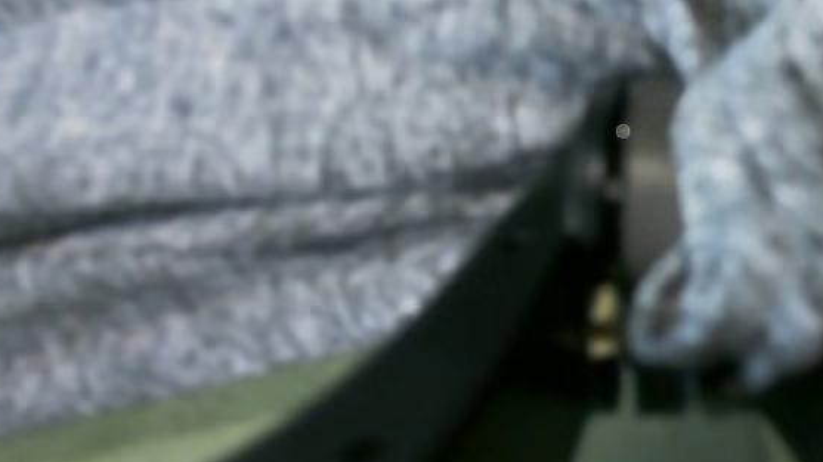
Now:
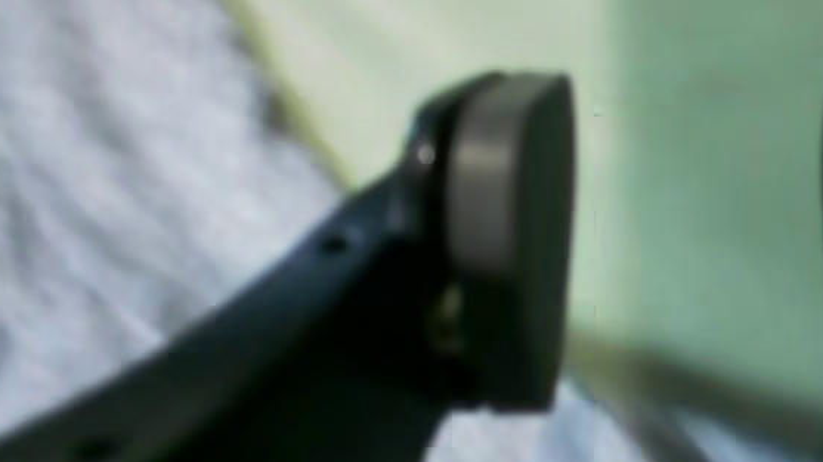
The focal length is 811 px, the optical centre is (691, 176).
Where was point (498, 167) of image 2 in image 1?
moved
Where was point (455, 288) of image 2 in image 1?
on the gripper
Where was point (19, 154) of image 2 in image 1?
out of view
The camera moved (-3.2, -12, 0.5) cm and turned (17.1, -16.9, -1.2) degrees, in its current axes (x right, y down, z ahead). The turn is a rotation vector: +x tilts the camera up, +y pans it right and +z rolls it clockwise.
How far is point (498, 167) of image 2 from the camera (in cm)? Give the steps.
Match in image 1: it moved, so can't triangulate
Depth: about 8.5 cm
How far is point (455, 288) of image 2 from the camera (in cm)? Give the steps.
Match in image 1: it moves with the camera, so can't triangulate
Depth: about 8.7 cm
